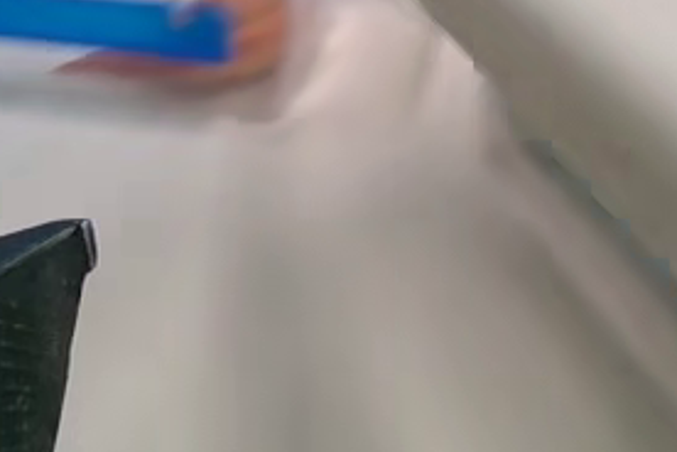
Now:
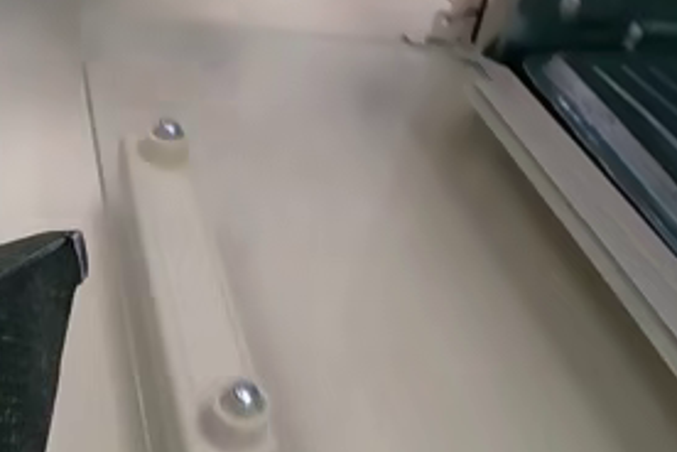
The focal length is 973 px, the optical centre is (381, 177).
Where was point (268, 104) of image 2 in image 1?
[298, 245]
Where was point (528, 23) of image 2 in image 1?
hidden
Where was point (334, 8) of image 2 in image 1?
[368, 94]
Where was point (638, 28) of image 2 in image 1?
out of view
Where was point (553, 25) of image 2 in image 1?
hidden
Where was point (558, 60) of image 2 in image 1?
hidden
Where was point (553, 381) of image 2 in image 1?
out of view
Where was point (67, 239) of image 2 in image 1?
on the gripper
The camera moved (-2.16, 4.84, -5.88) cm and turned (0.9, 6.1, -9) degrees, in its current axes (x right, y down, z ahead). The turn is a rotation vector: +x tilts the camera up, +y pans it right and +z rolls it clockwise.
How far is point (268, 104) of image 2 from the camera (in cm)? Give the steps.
Same point in image 1: (298, 245)
Lens distortion: small
Corrected for the turn = (298, 245) rotated by (-0.9, -6.1, 9) degrees = (182, 239)
Parallax in y = 239 - 104 = 135 px
Pixels from centre = 239 - 177 = 62 px
Depth = (focal length * move down - pixels from centre * move ahead) / parallax = (973 * 4.84 - 62 * (-5.88)) / 135 = (4709.32 - (-364.56)) / 135 = 5073.88 / 135 = 37.6 cm
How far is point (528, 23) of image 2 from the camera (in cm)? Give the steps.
Same point in image 1: hidden, so can't triangulate
Estimated depth ~ 36.9 cm
